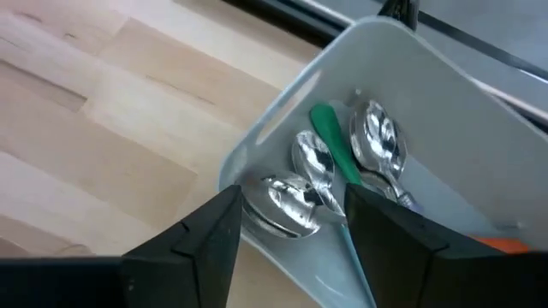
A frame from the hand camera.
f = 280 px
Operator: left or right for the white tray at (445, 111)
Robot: Right, judging by the image.
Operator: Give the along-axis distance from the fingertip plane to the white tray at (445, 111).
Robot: Close to 0.08 m.
